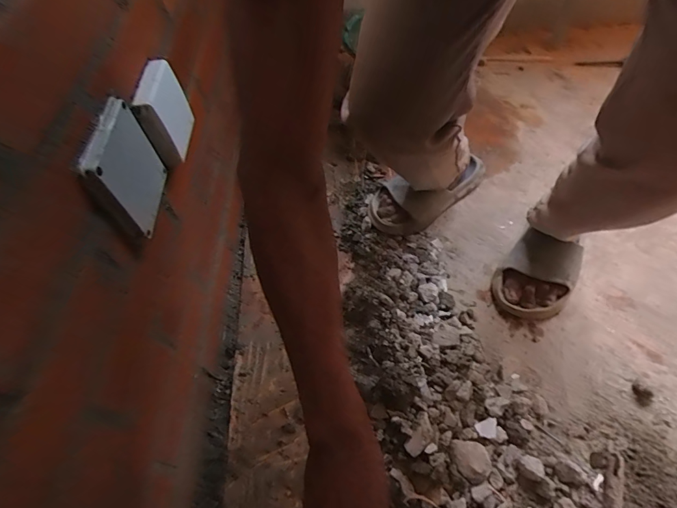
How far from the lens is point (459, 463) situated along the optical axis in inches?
20.03

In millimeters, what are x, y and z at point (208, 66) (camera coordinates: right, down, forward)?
(-214, -309, 644)

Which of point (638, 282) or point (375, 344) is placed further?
point (638, 282)

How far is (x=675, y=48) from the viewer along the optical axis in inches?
10.87

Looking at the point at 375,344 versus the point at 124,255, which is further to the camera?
the point at 375,344

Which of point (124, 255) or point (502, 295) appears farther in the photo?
point (502, 295)

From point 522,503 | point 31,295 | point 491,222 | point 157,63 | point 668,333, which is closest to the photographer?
point 31,295

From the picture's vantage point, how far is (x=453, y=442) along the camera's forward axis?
53.0 centimetres

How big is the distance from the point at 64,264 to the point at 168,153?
7.85 inches

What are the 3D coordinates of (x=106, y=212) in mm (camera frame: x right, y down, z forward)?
(-208, -37, 350)

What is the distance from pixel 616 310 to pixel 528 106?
0.528 meters

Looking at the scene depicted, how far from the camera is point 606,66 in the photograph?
99.5cm

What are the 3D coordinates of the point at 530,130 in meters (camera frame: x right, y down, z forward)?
(0.437, -0.281, 0.887)

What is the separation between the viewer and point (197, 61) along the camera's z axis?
1.957 feet

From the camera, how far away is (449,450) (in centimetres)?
52.4

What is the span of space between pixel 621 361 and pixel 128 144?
71.5 centimetres

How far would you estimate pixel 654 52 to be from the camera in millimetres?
298

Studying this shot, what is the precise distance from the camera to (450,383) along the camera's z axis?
1.854 feet

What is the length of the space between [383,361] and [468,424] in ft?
0.469

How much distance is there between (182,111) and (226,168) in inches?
10.08

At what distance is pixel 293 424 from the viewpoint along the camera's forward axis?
1.846ft

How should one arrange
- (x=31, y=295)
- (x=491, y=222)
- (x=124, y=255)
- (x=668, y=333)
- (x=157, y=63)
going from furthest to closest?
1. (x=491, y=222)
2. (x=668, y=333)
3. (x=157, y=63)
4. (x=124, y=255)
5. (x=31, y=295)

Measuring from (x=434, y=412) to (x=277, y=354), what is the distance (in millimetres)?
250
